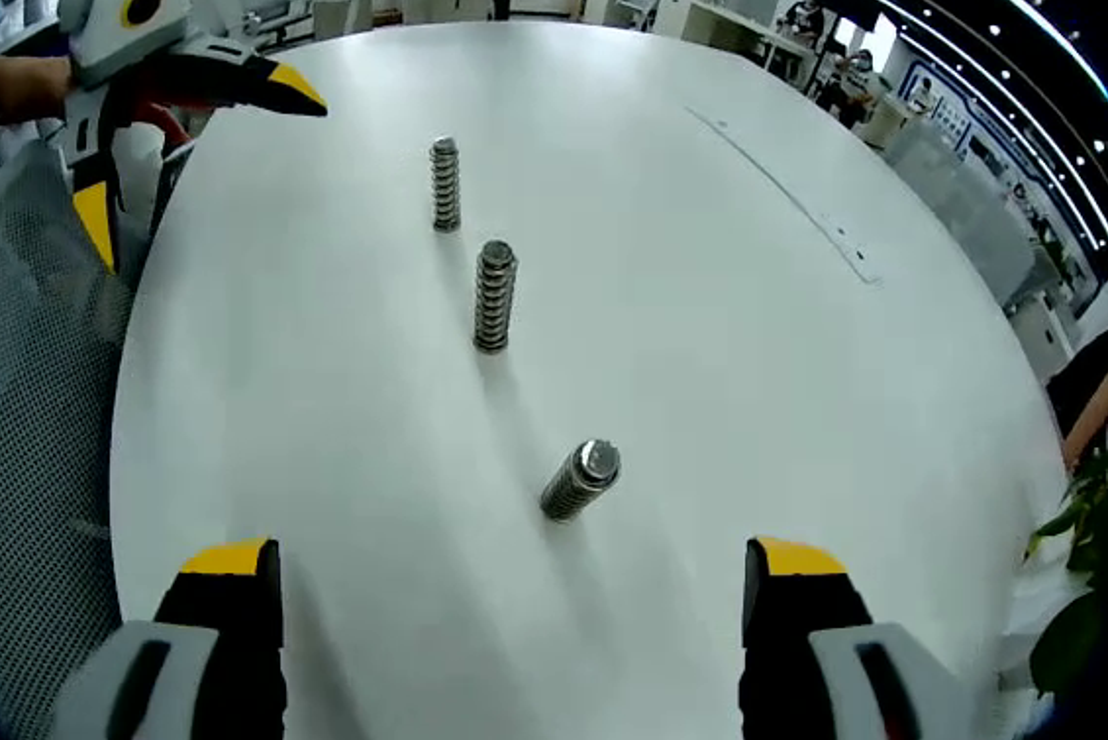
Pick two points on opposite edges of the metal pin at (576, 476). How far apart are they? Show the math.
Physical span ≈ 1.5 cm
Opposite edges: (562, 463), (596, 496)
Apparent span = √((596 − 562)² + (496 − 463)²) = 47 px
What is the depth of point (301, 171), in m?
0.271
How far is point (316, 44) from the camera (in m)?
0.504
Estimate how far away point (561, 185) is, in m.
0.279
